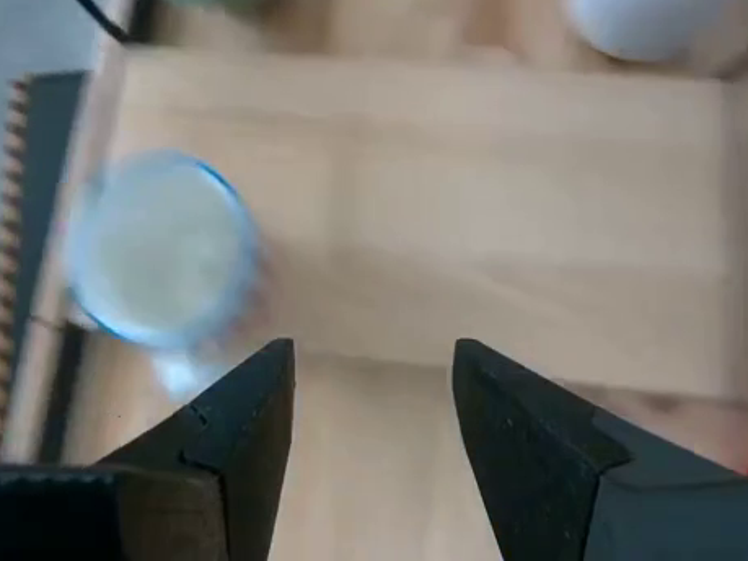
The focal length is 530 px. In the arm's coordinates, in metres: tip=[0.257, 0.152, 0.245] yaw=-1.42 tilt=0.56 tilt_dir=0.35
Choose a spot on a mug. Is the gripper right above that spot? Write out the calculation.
Mug: at (162, 268)
Going straight down, the gripper lands at: (397, 376)
Gap right in the image ≈ -0.098 m
Gap up in the image ≈ 0.045 m
Image right, in the arm's axes = (cos(yaw), sin(yaw)) = (cos(-1.42), sin(-1.42)) = (0.150, -0.989)
Image up, in the arm's axes = (-sin(yaw), cos(yaw)) = (0.989, 0.150)
Move = gap right · image right + gap up · image up = -0.098 · (0.150, -0.989) + 0.045 · (0.989, 0.150) = (0.030, 0.104) m
Target = tip + move = (0.257, 0.152) + (0.030, 0.104) = (0.287, 0.256) m
Distance to move = √(0.030² + 0.104²) = 0.108 m
Lined up (within 0.02 m)? 0.108 ≥ 0.02, so no
